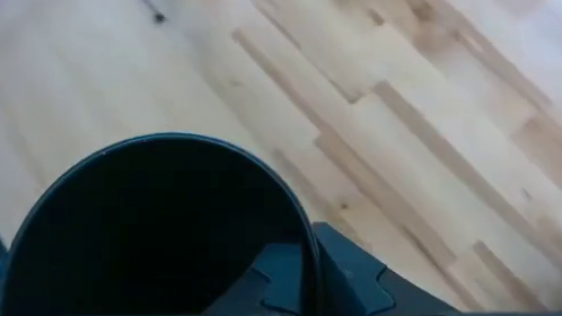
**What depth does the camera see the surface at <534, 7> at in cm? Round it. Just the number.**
38

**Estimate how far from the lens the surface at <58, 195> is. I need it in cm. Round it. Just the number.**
10

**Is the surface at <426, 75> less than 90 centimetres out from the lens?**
yes

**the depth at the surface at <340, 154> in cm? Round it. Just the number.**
39

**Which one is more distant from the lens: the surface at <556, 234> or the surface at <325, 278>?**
surface at <556, 234>

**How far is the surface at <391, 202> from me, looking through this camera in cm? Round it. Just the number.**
37

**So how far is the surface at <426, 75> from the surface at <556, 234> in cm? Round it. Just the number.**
20

